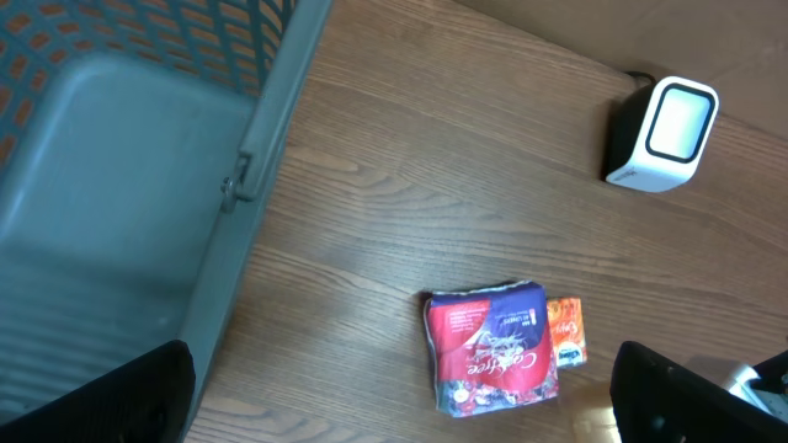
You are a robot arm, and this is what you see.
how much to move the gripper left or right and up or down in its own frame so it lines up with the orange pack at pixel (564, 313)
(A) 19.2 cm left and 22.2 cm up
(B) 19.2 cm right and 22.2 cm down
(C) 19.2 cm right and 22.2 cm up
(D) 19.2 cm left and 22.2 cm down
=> (B) 19.2 cm right and 22.2 cm down
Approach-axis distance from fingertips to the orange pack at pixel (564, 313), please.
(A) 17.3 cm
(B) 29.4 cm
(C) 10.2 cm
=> (B) 29.4 cm
